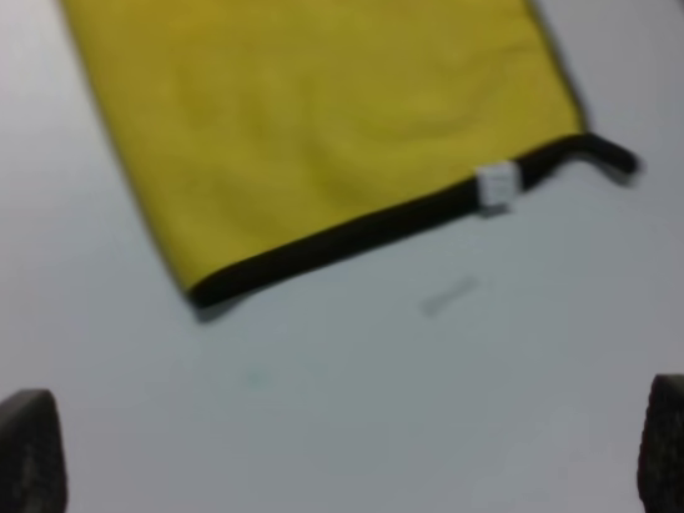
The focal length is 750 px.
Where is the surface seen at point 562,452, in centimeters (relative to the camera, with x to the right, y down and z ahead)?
(12.7, 11.3, 44.1)

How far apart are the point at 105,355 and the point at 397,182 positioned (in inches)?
7.20

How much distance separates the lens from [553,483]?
435mm

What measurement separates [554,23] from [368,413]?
0.296 meters

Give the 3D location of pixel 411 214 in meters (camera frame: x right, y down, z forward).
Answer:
(0.039, -0.024, 0.428)

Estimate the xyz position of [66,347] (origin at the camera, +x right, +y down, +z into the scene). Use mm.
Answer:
(-131, 43, 358)

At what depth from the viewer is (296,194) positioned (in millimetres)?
409

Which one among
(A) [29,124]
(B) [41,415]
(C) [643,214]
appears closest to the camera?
(B) [41,415]

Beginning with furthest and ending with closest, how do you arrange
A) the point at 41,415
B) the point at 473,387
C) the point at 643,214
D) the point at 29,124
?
the point at 643,214
the point at 473,387
the point at 29,124
the point at 41,415

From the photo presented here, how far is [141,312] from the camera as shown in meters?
0.373

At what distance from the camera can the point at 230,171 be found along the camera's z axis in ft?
1.314

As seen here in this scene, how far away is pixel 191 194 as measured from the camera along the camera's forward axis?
39.0 cm

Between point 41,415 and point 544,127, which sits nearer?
point 41,415

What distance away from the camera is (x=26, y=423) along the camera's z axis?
103mm

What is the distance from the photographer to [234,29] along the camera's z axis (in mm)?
418

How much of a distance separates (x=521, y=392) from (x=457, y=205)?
4.51 inches

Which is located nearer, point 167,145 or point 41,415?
point 41,415

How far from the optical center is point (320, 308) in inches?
16.04

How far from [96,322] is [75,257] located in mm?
34

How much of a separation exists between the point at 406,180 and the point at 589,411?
0.578 ft

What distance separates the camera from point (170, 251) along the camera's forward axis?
0.378 m

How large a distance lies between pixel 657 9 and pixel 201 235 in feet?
1.255

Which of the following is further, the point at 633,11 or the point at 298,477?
the point at 633,11
